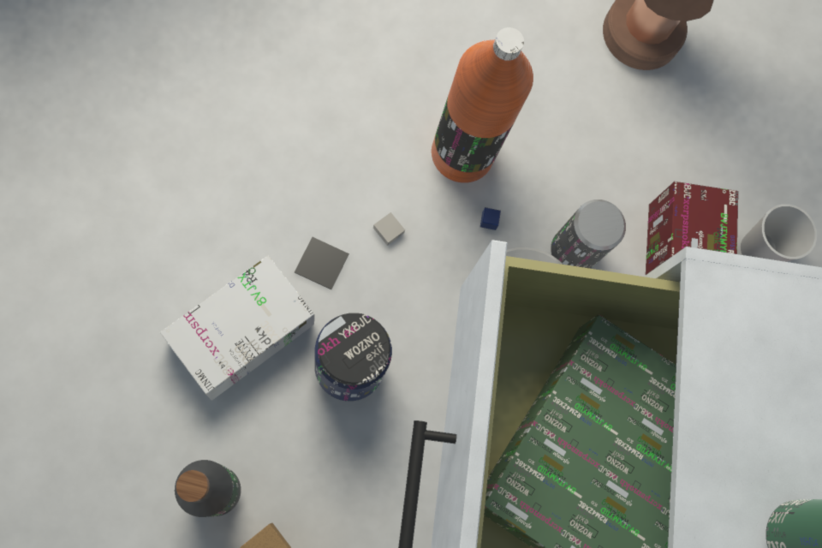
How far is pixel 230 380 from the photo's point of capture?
110.2 centimetres

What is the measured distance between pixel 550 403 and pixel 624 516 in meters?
0.108

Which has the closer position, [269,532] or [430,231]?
[269,532]

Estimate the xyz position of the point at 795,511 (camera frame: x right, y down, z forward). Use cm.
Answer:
(26.2, 16.2, 61.6)

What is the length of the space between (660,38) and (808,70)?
0.819ft

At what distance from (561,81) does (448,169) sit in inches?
8.98

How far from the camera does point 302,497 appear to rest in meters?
1.113

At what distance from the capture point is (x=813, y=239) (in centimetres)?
118.3

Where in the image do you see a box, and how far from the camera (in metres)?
[691,222], 1.158 metres

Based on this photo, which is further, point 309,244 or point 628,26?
point 628,26

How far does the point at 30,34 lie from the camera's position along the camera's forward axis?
4.029 feet

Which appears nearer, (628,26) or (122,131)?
(122,131)

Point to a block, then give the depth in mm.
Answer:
[389, 229], 1196 mm

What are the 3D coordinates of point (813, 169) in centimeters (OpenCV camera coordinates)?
(57.9, -15.1, 130.1)

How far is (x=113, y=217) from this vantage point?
117.7cm

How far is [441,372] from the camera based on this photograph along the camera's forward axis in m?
1.170

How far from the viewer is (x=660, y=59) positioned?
128.4 cm

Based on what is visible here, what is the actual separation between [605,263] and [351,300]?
1.147 feet

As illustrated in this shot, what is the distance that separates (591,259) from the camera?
1.148 m
